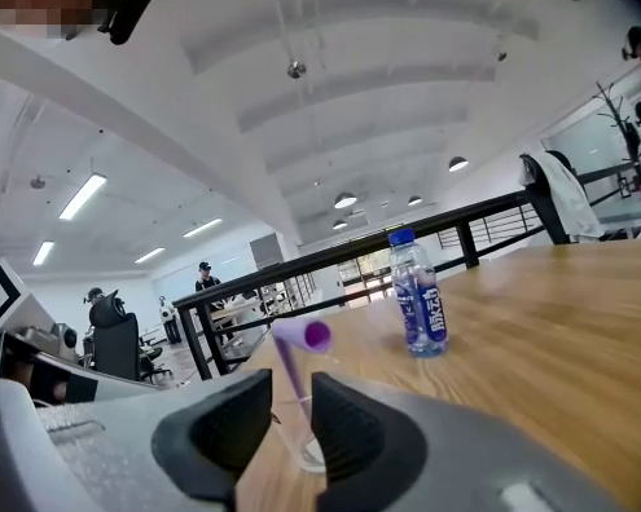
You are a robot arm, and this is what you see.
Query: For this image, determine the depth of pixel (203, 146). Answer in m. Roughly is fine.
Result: 1.61m.
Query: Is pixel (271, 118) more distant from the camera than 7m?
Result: No.
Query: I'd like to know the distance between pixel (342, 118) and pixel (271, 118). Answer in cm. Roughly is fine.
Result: 145cm.
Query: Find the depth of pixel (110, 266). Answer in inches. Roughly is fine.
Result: 152in.
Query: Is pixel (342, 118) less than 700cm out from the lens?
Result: Yes.
